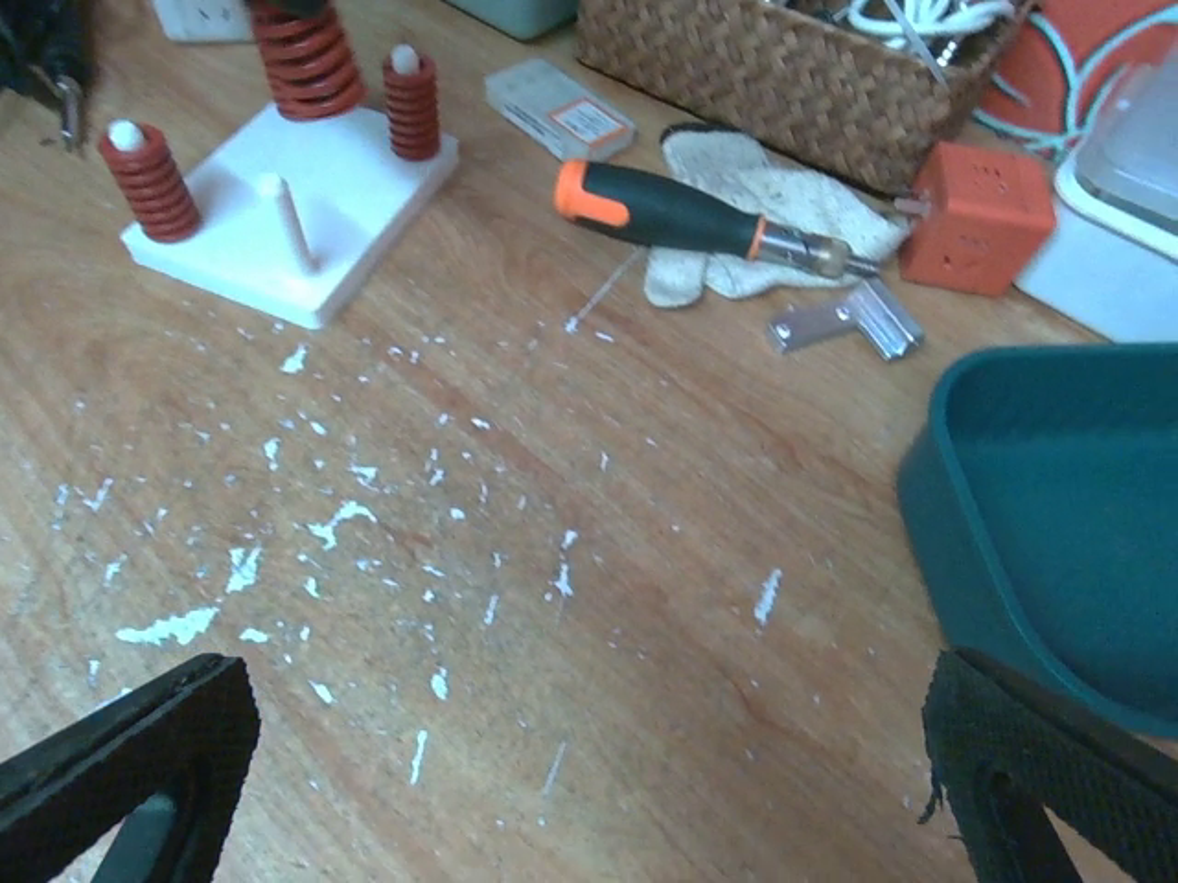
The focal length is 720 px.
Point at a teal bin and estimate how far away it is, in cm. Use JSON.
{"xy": [1037, 488], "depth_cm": 35.1}
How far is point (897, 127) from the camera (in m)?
0.414
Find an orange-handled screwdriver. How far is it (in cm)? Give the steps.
Location: (635, 206)
Edges: (556, 183), (876, 275)
Apparent span = √((876 - 556)² + (275 - 183)²) = 333 px
True span ≈ 18.8 cm
Distance = focal length · true span / apparent span = 720 · 18.8 / 333 = 40.6 cm
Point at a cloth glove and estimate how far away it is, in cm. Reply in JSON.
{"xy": [726, 164], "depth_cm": 45.6}
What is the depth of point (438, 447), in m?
0.339
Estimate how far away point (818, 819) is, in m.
0.266
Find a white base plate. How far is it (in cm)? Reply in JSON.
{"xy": [358, 194], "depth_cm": 40.6}
